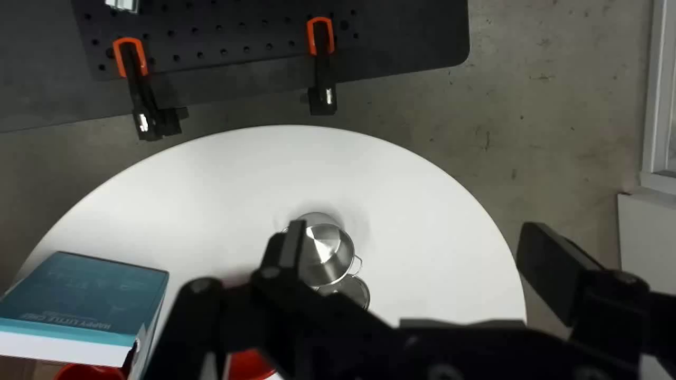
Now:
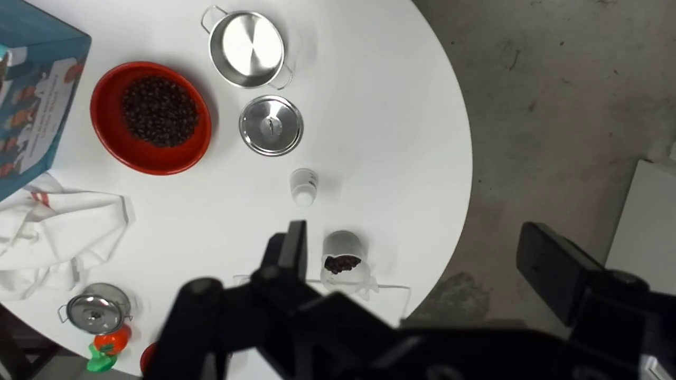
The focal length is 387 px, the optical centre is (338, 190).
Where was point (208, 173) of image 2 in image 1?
hidden
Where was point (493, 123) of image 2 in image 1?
[484, 197]
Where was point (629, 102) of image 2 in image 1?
[592, 149]
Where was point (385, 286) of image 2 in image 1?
out of view
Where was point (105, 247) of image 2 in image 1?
out of view
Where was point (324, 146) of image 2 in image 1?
[391, 304]
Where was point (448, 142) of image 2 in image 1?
[497, 270]
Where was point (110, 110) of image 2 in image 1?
hidden
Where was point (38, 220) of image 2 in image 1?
out of view
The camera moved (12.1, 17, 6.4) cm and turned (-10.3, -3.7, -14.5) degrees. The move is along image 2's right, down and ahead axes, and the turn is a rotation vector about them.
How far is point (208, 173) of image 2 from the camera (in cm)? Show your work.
In image 1: hidden, so can't triangulate
Depth ≈ 63.8 cm
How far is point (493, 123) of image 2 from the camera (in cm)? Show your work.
In image 1: (484, 197)
Lens distortion: small
With the camera's turn undone = (484, 197) rotated by (10.3, 3.7, 14.5) degrees = (516, 168)
Shift in y = 168 − 123 = 45 px
Pixels from centre = 168 − 190 = -22 px
Depth = (focal length × move down − pixels from centre × move ahead) / shift = (387 × 17 − (-22) × 6.4) / 45 = (6579 − (-140.8)) / 45 = 6719.8 / 45 = 149.3 cm
